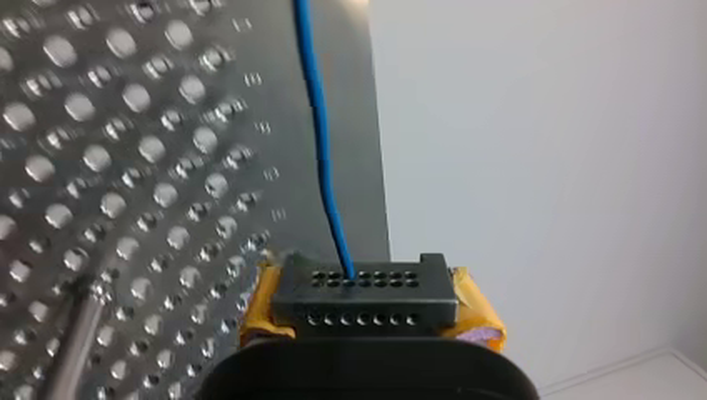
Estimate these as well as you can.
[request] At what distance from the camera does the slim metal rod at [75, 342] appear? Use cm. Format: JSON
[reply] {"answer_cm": 18.0}
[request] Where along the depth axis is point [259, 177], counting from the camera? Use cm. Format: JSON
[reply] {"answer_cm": 21.2}
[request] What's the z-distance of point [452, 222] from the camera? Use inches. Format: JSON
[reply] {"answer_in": 38.6}
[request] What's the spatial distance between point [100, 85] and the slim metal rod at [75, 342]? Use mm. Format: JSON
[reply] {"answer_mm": 93}
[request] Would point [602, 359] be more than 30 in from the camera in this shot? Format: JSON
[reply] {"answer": true}
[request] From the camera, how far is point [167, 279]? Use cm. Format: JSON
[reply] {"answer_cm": 21.9}
